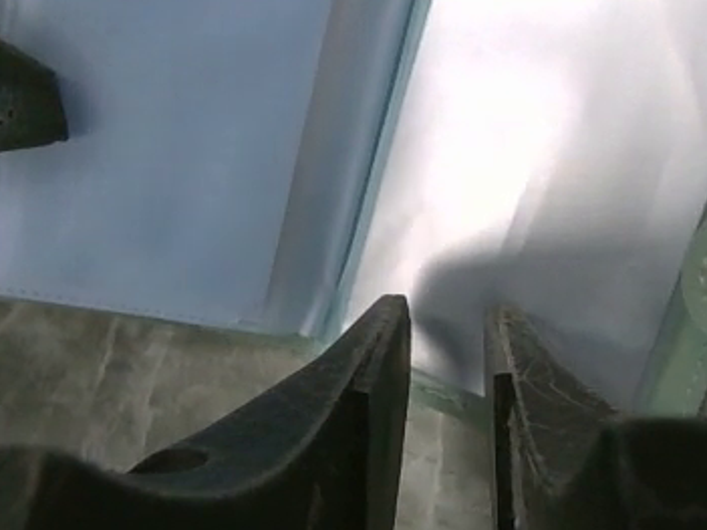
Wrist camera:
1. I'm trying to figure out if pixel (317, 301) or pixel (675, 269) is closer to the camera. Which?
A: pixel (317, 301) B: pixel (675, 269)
B
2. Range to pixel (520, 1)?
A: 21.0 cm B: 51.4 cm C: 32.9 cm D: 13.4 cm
D
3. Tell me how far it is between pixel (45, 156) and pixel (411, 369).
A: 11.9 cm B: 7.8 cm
B
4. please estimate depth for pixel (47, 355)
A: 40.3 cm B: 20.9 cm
B
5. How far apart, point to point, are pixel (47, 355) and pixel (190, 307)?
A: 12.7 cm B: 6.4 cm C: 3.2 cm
B
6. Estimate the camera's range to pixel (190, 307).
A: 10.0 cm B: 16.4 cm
B
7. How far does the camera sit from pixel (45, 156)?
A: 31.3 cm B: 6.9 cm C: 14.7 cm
C
